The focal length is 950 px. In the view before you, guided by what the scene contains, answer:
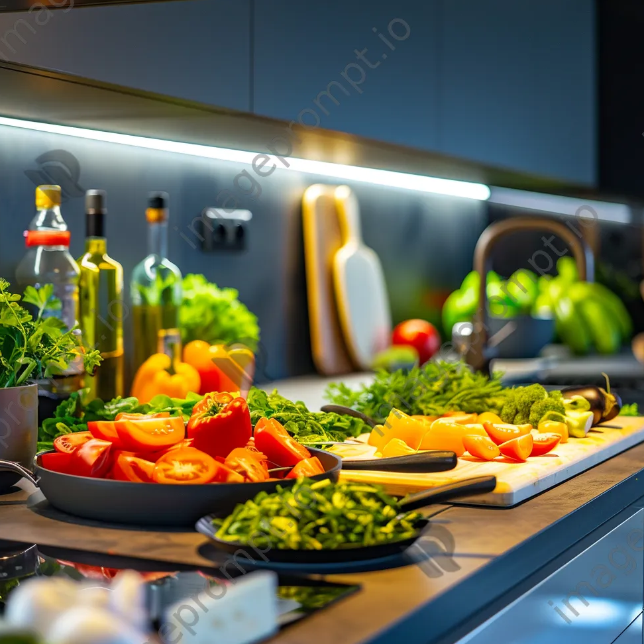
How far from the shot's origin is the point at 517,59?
2744 mm

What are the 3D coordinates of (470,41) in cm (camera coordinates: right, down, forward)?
(39, -74, 250)

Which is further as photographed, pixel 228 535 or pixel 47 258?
pixel 47 258

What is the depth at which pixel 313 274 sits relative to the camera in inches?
96.2

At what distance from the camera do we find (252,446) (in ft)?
3.63

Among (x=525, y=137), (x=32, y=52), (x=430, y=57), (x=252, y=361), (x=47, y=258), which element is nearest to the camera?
(x=32, y=52)

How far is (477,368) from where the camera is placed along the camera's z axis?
2249mm

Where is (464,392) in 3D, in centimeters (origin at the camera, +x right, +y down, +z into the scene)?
(23, 12, 156)

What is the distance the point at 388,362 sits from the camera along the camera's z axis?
2.49 meters

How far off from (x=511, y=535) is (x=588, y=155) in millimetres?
2523

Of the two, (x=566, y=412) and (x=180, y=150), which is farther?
(x=180, y=150)

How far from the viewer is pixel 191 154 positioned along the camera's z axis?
206cm

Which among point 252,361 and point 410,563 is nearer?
point 410,563

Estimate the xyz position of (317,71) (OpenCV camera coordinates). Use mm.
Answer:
(-10, -494, 1874)

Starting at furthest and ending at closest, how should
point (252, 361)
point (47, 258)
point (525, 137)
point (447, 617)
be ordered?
point (525, 137)
point (252, 361)
point (47, 258)
point (447, 617)

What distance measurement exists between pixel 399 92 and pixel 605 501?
128 centimetres

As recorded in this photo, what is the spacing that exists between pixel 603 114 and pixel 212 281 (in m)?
1.83

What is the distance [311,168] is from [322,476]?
1.53 m

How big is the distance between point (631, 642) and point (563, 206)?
267 cm

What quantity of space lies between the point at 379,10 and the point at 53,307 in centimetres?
114

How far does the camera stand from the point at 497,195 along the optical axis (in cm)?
338

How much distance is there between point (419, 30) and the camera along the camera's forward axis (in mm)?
2266

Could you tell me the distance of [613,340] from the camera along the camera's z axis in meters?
3.36
